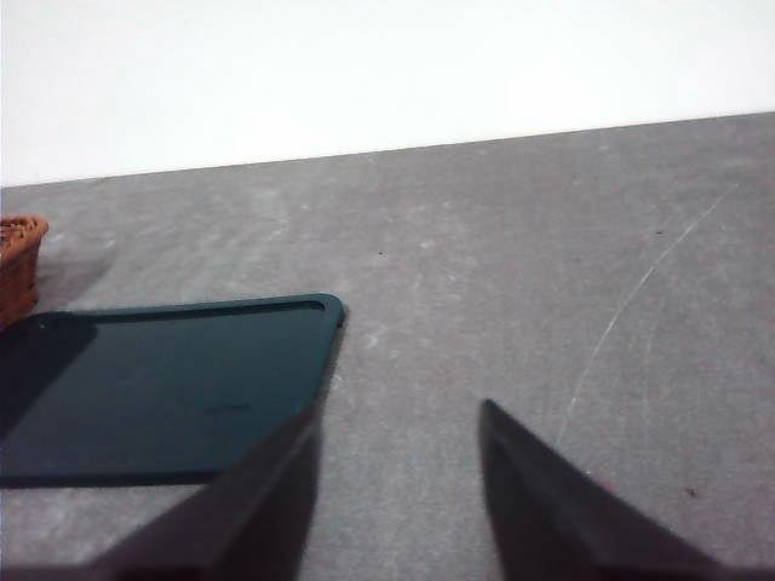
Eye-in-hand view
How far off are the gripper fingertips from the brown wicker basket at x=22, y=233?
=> 43.9 centimeters.
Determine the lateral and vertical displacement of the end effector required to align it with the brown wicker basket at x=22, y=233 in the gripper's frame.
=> 29.8 centimeters to the left; 4.4 centimeters down.
